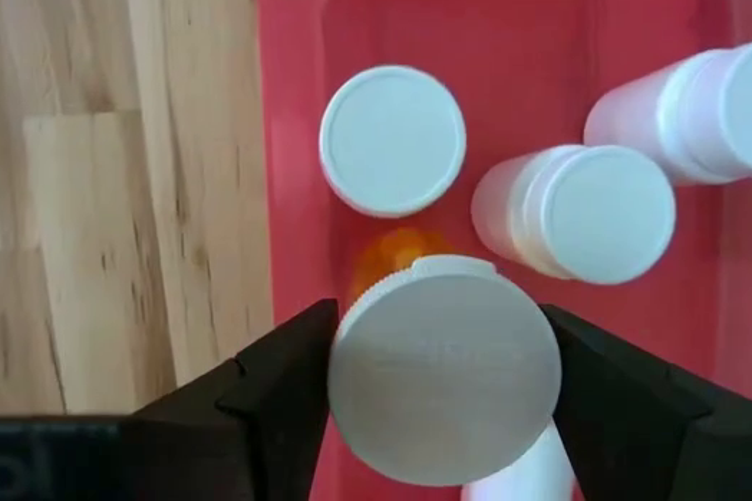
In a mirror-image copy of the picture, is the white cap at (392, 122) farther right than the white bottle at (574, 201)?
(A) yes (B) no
(A) yes
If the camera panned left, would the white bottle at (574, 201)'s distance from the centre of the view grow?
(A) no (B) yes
(B) yes
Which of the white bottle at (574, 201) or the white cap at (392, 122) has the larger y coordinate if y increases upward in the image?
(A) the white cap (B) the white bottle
(A) the white cap
